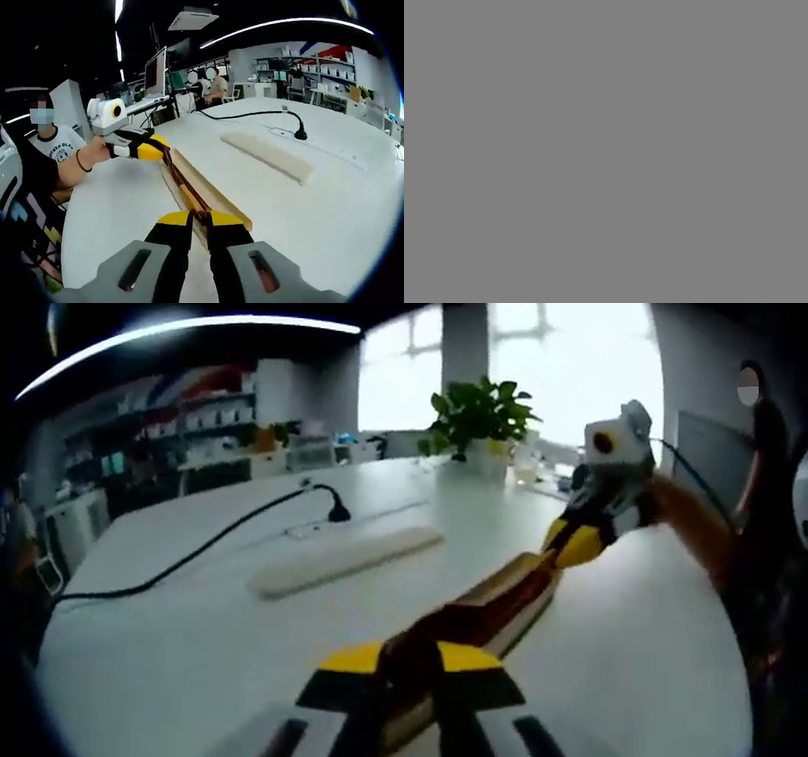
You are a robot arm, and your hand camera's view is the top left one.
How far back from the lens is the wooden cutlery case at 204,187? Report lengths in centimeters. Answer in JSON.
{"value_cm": 19.7}

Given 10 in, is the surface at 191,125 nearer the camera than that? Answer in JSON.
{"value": false}

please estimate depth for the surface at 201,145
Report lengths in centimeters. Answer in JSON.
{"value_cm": 33.1}

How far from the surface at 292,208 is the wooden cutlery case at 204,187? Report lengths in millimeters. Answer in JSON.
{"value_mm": 132}

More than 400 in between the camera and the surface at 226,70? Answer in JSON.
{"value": false}

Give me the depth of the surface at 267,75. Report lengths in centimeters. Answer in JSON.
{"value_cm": 362.8}

